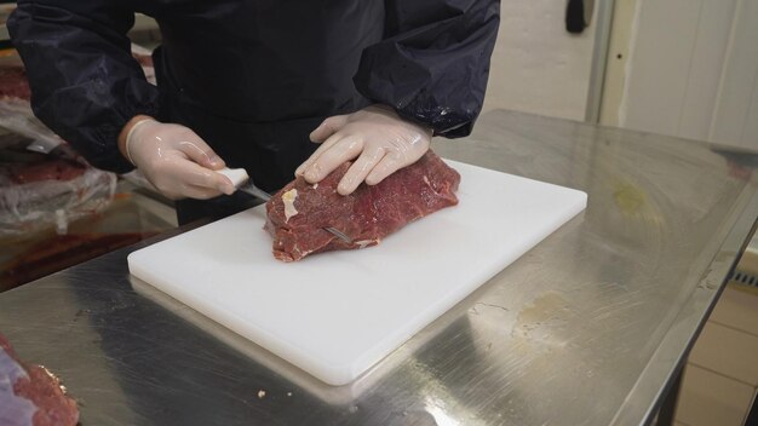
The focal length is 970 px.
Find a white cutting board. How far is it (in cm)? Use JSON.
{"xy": [361, 281], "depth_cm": 100.7}
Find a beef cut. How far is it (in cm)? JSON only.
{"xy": [356, 208], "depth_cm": 109.0}
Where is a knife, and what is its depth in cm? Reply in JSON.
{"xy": [263, 195], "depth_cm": 113.2}
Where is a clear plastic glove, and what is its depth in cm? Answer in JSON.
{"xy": [365, 144], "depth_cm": 110.5}
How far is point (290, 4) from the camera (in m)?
1.19
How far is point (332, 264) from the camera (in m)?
1.05
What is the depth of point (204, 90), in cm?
130.7
